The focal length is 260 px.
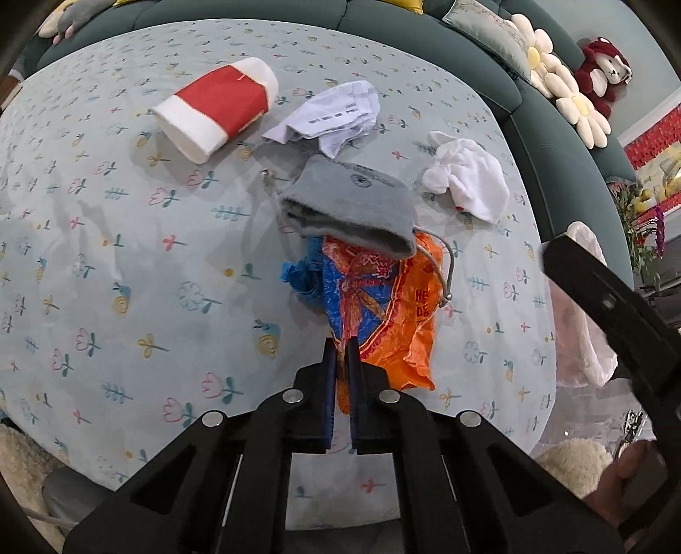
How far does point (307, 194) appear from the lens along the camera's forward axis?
0.122 meters

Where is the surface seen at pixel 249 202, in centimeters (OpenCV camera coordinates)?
(-6.0, -4.9, 16.0)

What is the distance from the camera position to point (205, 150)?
0.438 feet

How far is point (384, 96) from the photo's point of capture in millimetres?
238

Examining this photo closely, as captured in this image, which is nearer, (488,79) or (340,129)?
(340,129)

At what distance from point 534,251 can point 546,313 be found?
0.071 m

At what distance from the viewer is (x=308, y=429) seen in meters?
0.067

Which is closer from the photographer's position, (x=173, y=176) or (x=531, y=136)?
(x=173, y=176)

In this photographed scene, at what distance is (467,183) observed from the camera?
0.639 ft

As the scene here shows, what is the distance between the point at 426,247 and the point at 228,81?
0.601 feet

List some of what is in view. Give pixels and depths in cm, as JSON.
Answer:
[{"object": "desk", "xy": [128, 256], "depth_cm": 12.5}, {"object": "orange wrapper", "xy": [383, 307], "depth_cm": 13.9}, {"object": "grey pouch", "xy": [349, 209], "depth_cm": 12.1}]

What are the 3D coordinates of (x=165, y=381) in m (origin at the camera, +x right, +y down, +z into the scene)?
(-0.098, 0.058, 0.114)

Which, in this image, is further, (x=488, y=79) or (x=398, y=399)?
(x=488, y=79)

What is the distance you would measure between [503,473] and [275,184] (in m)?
0.192

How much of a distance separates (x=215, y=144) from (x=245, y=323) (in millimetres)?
113

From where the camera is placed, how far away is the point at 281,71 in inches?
8.32

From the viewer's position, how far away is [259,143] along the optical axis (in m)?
0.176

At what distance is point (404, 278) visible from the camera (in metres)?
0.146
